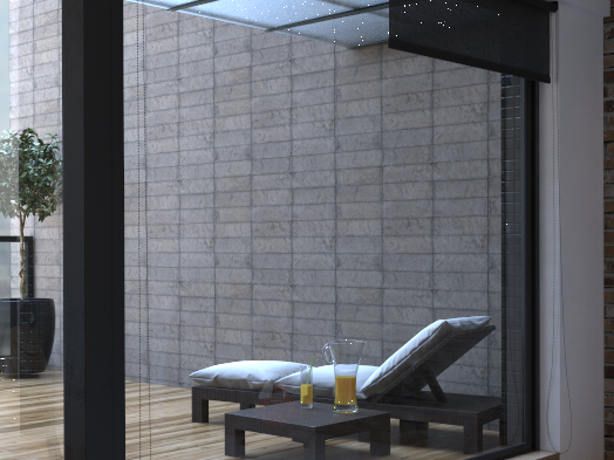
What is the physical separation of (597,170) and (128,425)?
2970 millimetres

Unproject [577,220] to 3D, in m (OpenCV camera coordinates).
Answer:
(1.25, -0.04, 4.98)

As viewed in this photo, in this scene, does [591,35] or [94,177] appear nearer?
[94,177]

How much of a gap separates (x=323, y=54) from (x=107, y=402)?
154 centimetres

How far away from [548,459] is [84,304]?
266cm

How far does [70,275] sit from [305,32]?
4.30 feet

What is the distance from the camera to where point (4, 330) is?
3.62 metres

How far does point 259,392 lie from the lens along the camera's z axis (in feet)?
11.4

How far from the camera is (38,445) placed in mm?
3296

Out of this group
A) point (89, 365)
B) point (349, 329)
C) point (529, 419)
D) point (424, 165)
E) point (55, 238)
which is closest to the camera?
point (89, 365)

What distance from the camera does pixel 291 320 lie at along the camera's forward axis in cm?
361

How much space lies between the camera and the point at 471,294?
4.52 m

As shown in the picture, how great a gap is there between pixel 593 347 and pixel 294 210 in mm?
2126

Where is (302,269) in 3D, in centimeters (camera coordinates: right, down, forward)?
(-2, 14, 367)

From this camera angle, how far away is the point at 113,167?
9.74 ft

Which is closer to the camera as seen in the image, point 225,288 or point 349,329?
point 225,288

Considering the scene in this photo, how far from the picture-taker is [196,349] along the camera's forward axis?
3265 mm

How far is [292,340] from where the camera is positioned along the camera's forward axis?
11.9 feet

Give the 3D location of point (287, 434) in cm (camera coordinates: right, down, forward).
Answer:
(-7, 71, 359)

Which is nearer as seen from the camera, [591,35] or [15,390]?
[15,390]

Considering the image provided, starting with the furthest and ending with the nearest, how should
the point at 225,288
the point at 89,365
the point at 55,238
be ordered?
the point at 225,288, the point at 55,238, the point at 89,365

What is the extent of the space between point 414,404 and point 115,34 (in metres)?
2.00

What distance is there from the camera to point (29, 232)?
11.1 ft
